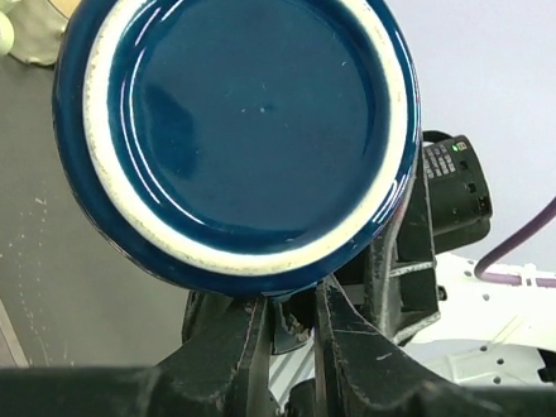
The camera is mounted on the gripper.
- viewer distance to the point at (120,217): 0.103 m.
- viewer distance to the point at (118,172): 0.101 m.
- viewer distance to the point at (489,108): 0.713 m.
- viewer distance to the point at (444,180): 0.285 m.
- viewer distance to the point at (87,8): 0.101 m.
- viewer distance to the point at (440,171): 0.286 m.
